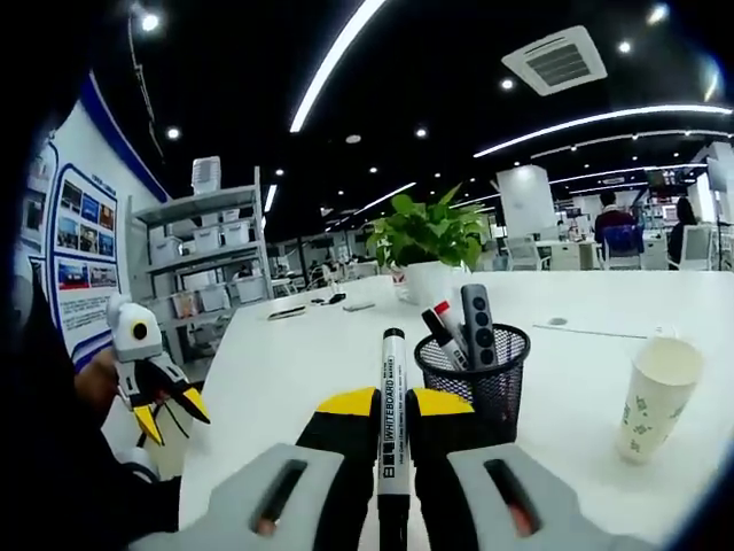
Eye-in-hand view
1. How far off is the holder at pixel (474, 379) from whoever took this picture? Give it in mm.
135
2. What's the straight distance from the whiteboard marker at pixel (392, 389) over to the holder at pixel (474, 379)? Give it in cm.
5.5
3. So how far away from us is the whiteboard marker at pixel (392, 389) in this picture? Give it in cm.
11.5
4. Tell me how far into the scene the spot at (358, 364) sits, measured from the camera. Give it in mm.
395
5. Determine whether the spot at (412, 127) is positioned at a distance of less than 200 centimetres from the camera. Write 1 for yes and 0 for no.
0
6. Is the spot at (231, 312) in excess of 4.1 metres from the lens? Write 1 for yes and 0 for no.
0
